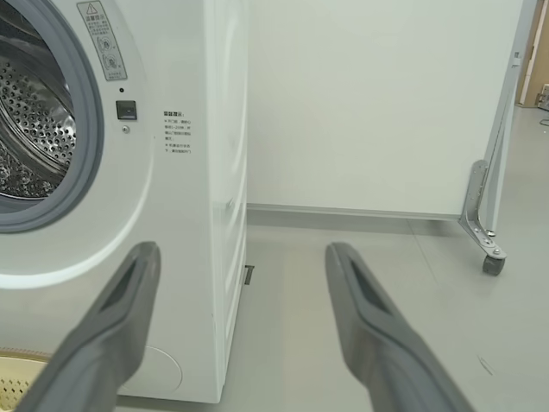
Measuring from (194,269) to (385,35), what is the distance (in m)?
0.73

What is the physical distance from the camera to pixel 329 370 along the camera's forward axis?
0.73 meters

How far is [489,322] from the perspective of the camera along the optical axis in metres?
0.88

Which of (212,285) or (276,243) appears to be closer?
(212,285)

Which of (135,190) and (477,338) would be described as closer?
(135,190)

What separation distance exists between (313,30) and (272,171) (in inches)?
13.32

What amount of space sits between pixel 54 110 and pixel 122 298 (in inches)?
33.73

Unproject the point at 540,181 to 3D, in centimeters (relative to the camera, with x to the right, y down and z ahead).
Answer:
(96.7, -8.5, 167.0)

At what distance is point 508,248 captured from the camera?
117.6 cm

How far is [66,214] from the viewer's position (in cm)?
50.7

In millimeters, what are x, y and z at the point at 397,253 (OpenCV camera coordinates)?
(310, 123, 1124)

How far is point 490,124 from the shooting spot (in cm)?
106.5

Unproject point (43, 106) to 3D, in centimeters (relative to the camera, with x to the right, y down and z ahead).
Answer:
(-46.0, -20.0, 80.8)

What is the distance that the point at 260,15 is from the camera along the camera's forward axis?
3.200ft

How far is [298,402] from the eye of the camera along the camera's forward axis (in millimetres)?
659

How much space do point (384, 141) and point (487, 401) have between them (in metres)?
0.62

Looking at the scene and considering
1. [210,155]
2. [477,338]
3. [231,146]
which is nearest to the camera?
[210,155]

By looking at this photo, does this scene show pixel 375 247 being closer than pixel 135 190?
No

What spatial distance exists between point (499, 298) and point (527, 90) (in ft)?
7.87

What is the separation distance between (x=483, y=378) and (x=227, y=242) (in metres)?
0.51

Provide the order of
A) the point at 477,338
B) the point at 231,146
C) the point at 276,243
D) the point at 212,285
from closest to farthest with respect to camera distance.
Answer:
1. the point at 212,285
2. the point at 231,146
3. the point at 477,338
4. the point at 276,243

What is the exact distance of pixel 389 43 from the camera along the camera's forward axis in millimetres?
995

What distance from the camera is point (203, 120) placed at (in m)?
0.44
